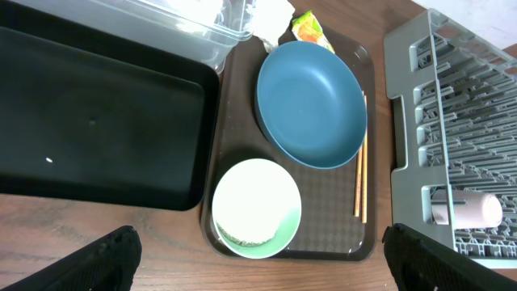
Query: In this picture, the black tray at 108,101 is left of the gripper or right? Tell me briefly.
Result: Pretty sure it's left.
